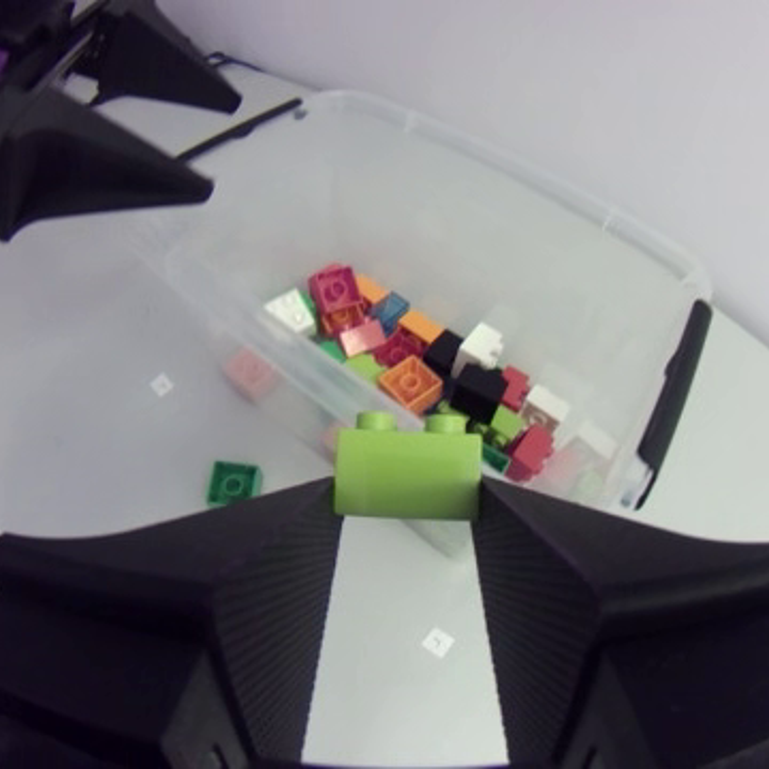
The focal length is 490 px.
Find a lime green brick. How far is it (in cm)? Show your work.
Position in the image: (409, 464)
Endpoints: (337, 464), (480, 468)
Apparent span = √((480 - 337)² + (468 - 464)²) = 143 px
True span ≈ 3.1 cm
Distance from the camera = focal length × true span / apparent span = 490 × 3.1 / 143 = 10.6 cm
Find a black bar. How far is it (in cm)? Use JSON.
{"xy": [673, 396], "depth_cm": 17.3}
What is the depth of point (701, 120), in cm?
38.3
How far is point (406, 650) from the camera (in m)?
0.264
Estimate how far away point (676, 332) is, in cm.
20.8
